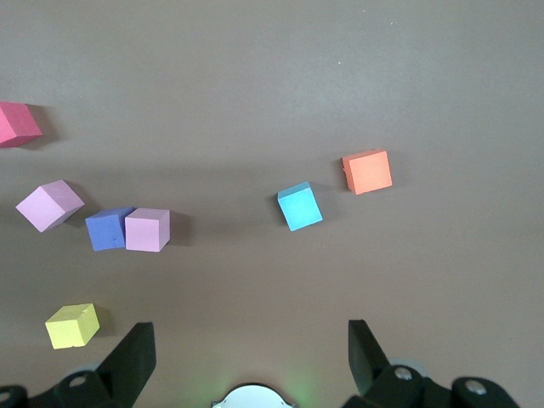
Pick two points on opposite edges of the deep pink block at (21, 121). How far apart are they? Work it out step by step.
True size ≈ 7.1 cm
Edges: (21, 103), (21, 144)
Apparent size = 144 − 103 = 41 px
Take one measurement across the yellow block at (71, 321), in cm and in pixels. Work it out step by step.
True size ≈ 8.3 cm
Edges: (70, 305), (74, 346)
Apparent size = √((74 − 70)² + (346 − 305)²) = 41 px
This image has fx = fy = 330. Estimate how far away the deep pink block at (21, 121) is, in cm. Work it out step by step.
Distance = focal length × true size / apparent size = 330 × 7.1 / 41 = 57.1 cm
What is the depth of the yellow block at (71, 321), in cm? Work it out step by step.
Distance = focal length × true size / apparent size = 330 × 8.3 / 41 = 66.8 cm
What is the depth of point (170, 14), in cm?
53.5
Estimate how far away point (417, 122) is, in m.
0.565
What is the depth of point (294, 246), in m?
0.627
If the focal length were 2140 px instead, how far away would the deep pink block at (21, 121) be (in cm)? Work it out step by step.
Distance = focal length × true size / apparent size = 2140 × 7.1 / 41 = 370.6 cm
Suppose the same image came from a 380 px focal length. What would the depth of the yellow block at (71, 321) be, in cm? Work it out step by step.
Distance = focal length × true size / apparent size = 380 × 8.3 / 41 = 76.9 cm
